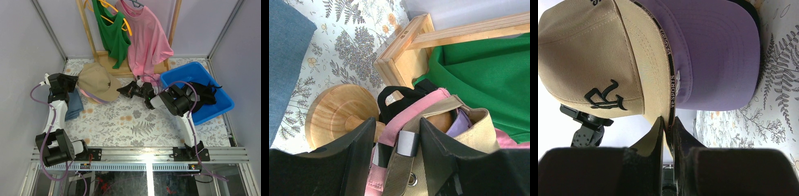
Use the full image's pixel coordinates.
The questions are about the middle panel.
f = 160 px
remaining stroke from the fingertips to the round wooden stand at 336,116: 7.4 centimeters
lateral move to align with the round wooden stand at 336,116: Left 10.8 centimeters
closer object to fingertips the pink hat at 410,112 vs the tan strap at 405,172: The pink hat
